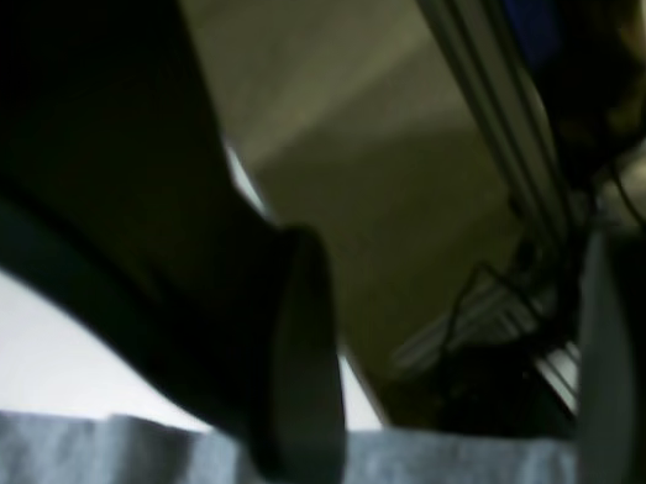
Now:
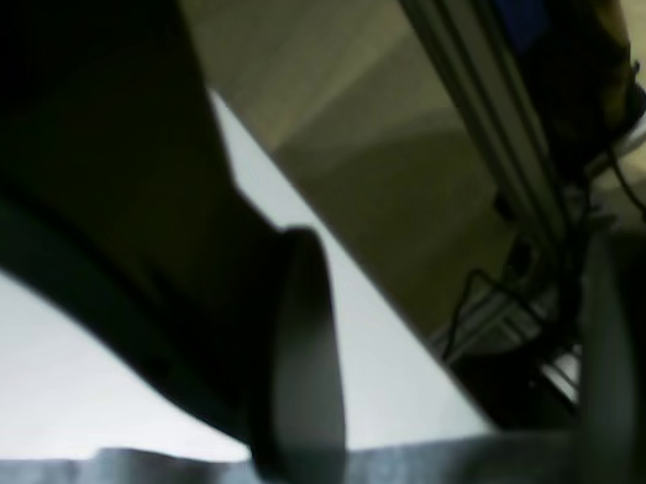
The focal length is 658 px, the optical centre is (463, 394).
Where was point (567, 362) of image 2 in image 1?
[560, 359]
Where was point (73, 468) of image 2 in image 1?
[90, 425]
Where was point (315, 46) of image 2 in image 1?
[351, 27]
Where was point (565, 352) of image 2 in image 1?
[558, 349]
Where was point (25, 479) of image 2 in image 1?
[55, 430]
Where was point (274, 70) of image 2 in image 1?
[310, 48]
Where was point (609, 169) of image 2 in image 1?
[611, 179]
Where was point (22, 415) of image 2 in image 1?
[49, 376]
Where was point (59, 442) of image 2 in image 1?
[76, 400]
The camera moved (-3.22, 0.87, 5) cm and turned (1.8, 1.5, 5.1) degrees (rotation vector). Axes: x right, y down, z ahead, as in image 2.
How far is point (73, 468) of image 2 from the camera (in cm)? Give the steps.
Match in image 1: (90, 425)
Lens distortion: too large to triangulate
Depth ≈ 16.9 cm
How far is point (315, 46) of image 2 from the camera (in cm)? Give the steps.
Match in image 1: (351, 27)
Lens distortion: small
With the camera's turn undone = (351, 27) rotated by (-1.8, -1.5, -5.1) degrees = (304, 64)
Disparity in y = 64 - 46 = 18 px
Pixels from centre = 64 - 394 = -330 px
Depth = (focal length · move down - pixels from centre · move ahead) / disparity = (658 · 0.87 - (-330) · 5) / 18 = (572.46 - (-1650)) / 18 = 2222.46 / 18 = 123.5 cm
